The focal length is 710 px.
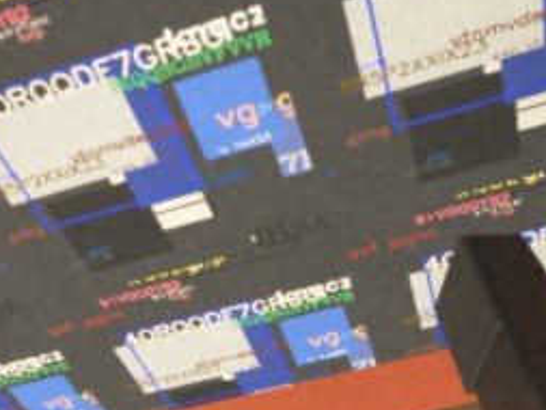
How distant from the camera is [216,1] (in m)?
0.102

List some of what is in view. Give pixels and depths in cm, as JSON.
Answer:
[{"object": "book", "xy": [113, 44], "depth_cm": 10.5}]

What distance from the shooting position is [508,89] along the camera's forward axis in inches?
4.75

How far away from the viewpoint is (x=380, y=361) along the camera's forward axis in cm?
17.0

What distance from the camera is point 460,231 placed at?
0.143 metres

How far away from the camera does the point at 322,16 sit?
4.20 inches
